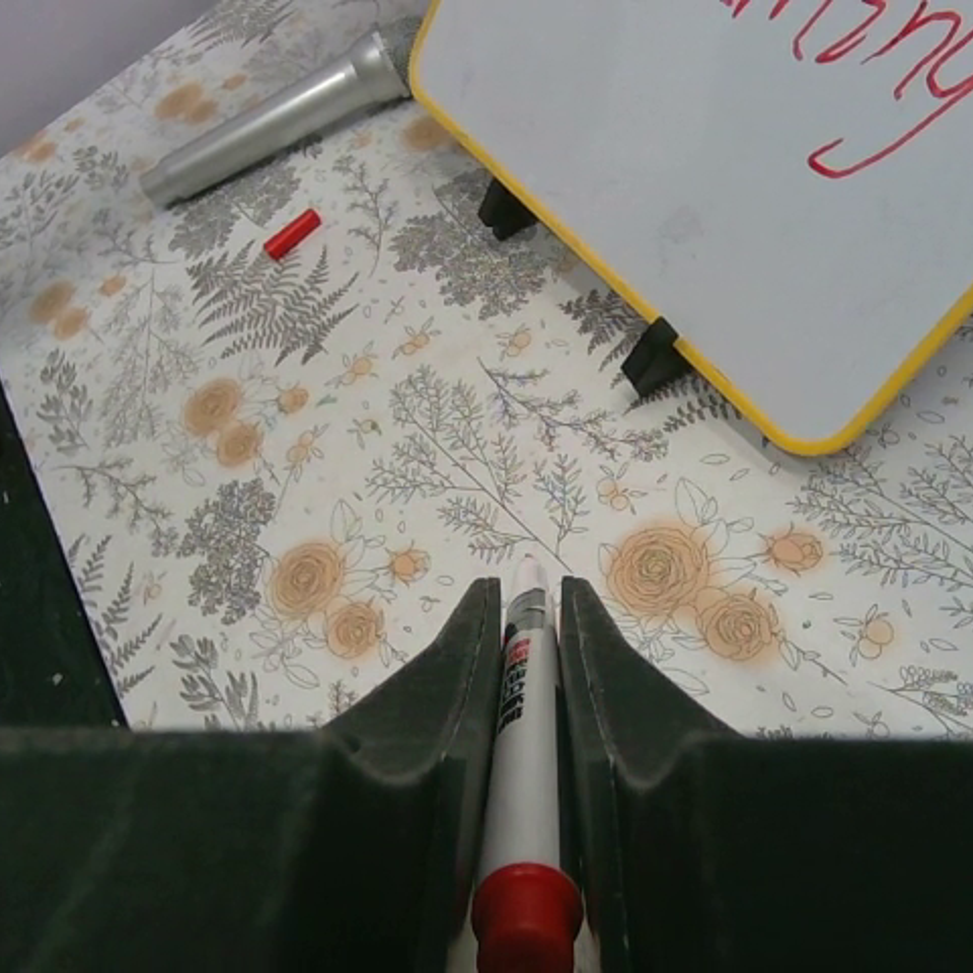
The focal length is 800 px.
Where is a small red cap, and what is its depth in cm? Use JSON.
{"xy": [309, 221], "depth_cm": 51.9}
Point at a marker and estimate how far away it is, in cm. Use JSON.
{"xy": [526, 901], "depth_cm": 7.2}
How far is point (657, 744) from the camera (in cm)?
7.8
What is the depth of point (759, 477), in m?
0.342
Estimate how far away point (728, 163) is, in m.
0.336
